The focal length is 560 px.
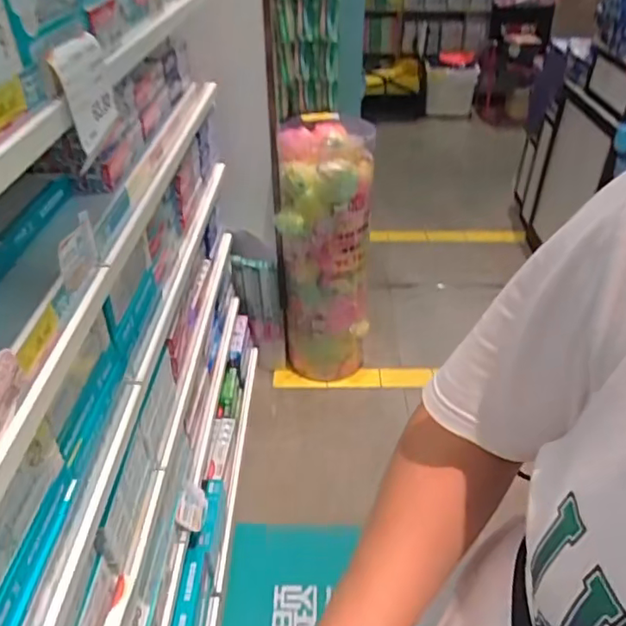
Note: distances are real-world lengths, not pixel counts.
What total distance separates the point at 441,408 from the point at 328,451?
1466 mm

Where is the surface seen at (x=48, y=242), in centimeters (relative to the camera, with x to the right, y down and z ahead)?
(-38.8, -10.3, 82.6)

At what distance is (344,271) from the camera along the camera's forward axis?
6.050ft

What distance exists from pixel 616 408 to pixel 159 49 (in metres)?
1.428

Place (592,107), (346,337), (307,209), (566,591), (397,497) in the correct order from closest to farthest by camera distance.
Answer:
(566,591), (397,497), (307,209), (346,337), (592,107)

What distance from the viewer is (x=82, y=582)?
765mm

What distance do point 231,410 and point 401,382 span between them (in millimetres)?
734

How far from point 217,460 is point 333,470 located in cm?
47.4

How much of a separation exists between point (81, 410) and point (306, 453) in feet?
3.596

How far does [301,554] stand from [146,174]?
1.190 meters

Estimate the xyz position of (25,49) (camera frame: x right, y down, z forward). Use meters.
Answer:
(-0.308, -0.282, 0.603)

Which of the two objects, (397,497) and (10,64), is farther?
(10,64)

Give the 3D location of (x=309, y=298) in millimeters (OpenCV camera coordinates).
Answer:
(-14, -51, 2017)

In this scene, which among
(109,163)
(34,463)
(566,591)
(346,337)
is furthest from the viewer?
(346,337)

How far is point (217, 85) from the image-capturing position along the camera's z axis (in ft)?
5.161

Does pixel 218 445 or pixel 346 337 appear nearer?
pixel 218 445

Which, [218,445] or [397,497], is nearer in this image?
[397,497]

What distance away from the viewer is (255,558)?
5.323 ft

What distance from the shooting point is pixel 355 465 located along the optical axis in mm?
1834

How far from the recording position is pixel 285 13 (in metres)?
1.656

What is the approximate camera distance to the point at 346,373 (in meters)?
2.124

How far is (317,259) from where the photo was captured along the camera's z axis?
5.817 feet

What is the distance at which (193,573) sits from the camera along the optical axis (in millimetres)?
1237
